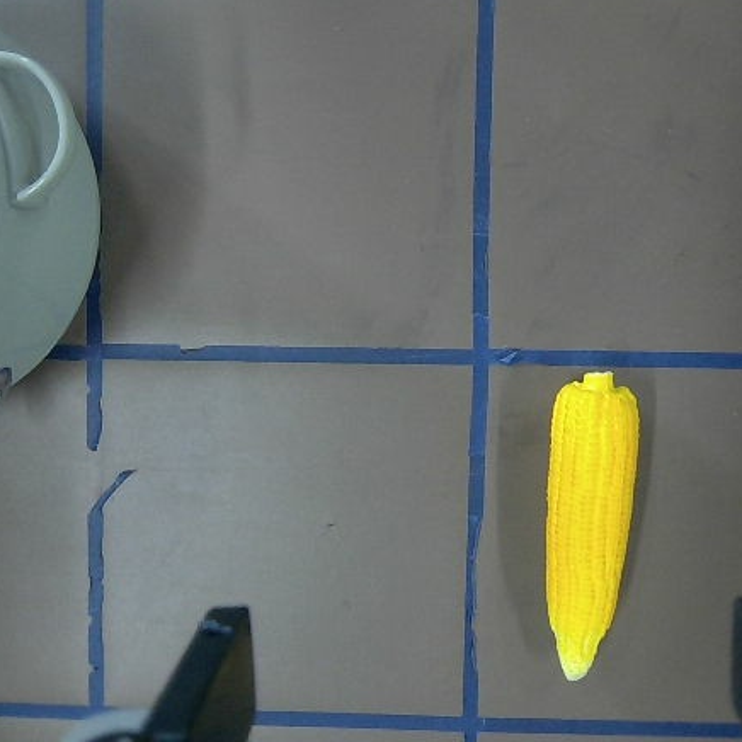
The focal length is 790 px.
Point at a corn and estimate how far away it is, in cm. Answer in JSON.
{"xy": [593, 426], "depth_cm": 45.2}
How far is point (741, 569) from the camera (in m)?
0.50
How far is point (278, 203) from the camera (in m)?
0.49
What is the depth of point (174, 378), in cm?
50.1
